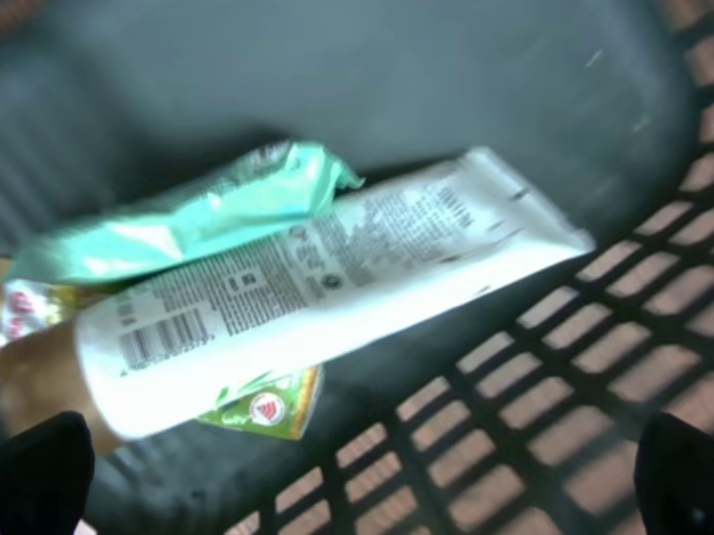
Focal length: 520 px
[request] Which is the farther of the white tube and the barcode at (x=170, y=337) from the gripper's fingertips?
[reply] the white tube
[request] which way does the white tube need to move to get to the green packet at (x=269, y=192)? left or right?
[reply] left
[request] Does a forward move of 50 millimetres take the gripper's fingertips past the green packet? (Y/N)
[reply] N
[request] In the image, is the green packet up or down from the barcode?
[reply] up
